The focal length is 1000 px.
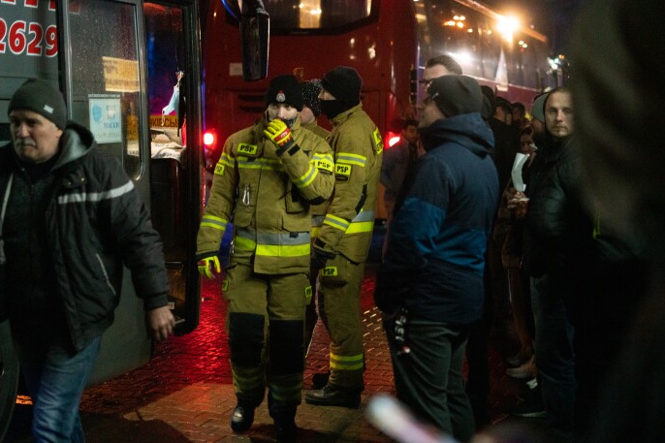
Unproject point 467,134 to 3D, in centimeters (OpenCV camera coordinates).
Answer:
(59, -38, 438)

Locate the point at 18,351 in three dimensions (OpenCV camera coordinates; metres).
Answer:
(-1.36, 0.56, 4.32)

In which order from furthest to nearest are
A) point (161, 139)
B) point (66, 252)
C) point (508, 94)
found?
point (508, 94) > point (161, 139) > point (66, 252)

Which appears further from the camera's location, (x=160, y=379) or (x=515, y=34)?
(x=515, y=34)

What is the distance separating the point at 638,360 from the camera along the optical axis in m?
1.12

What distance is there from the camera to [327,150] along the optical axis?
6052mm

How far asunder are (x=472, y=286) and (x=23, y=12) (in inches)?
105

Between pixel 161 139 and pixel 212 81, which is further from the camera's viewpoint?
pixel 212 81

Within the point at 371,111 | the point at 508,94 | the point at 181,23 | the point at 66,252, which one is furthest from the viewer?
the point at 508,94

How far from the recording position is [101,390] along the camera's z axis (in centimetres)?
686

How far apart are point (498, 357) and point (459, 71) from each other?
9.63ft

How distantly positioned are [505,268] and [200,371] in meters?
2.83

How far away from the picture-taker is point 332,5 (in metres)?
15.2

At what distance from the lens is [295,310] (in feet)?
19.4

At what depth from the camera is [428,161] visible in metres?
4.25

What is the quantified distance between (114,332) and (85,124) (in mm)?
1193

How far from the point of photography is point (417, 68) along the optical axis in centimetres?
1513

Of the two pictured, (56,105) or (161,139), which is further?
(161,139)

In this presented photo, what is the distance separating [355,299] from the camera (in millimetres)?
6694

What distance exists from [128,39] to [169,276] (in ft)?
6.49

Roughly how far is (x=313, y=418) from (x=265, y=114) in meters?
1.95

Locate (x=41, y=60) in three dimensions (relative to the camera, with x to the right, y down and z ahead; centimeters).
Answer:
(-153, -85, 526)

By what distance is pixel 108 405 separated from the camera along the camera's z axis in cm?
649
